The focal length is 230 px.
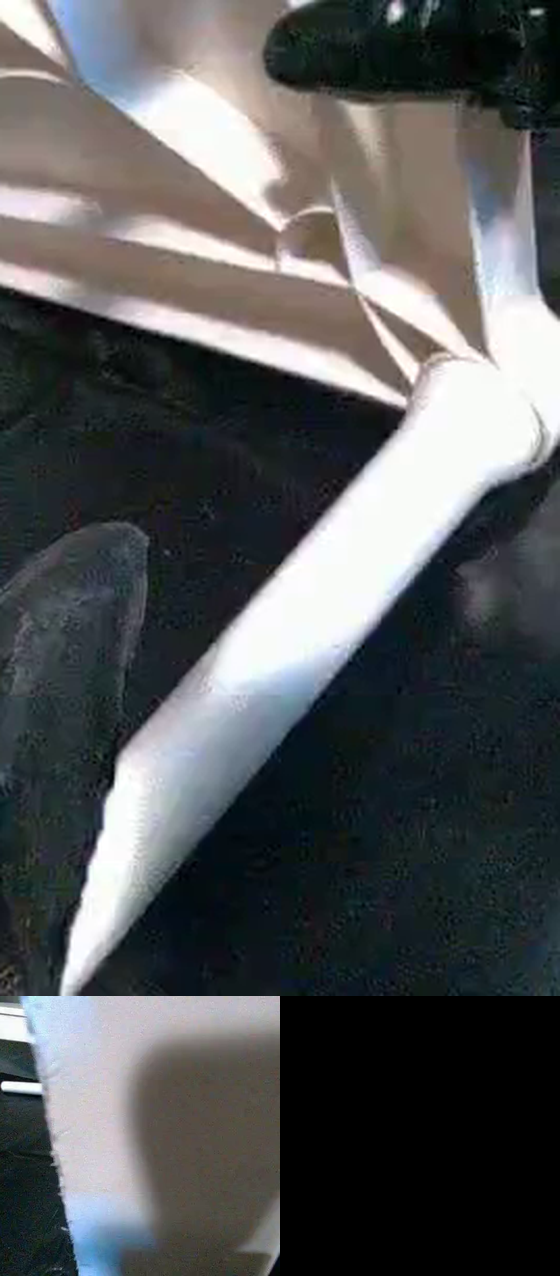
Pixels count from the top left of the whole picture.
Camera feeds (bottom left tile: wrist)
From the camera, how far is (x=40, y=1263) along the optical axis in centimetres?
20.4

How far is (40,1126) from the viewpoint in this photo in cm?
43.4

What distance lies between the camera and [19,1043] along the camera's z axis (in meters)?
0.732

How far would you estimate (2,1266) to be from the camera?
201mm

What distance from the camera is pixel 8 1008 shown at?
669mm

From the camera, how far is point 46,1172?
1.060 feet
